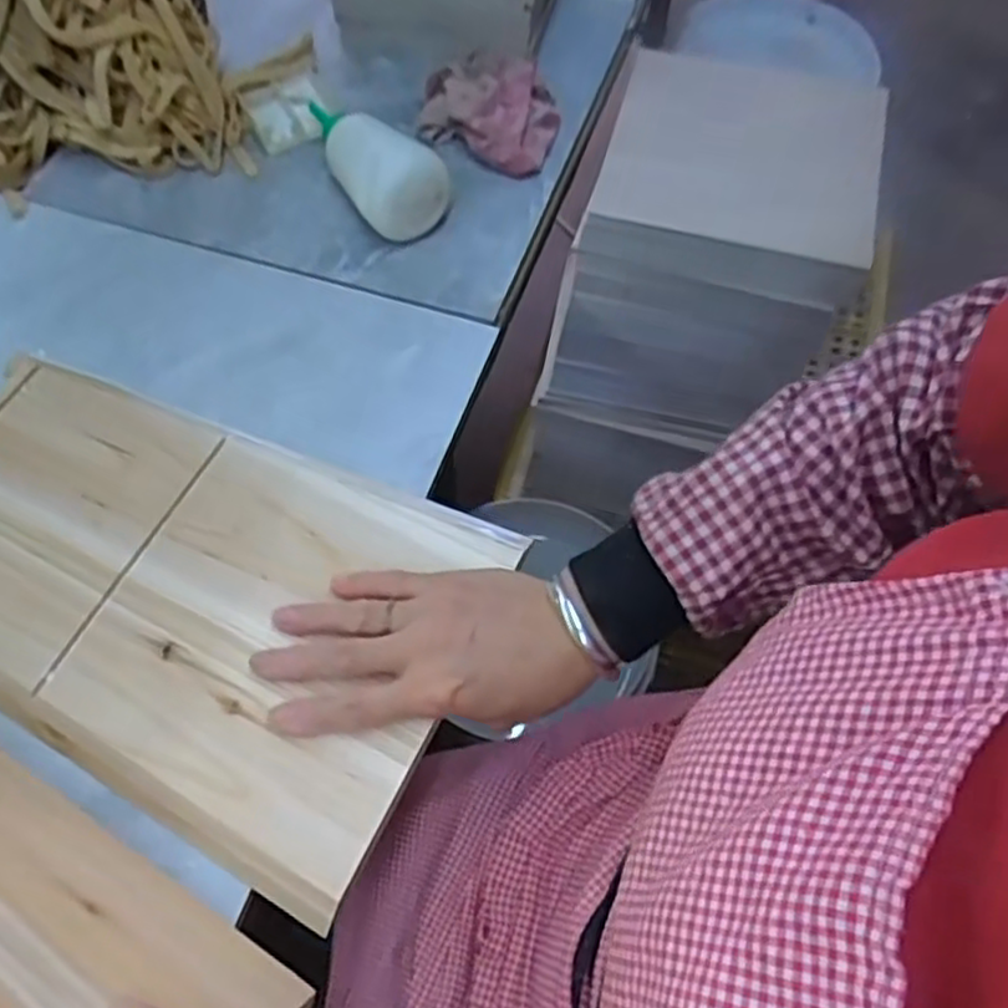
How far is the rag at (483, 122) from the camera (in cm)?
67.5
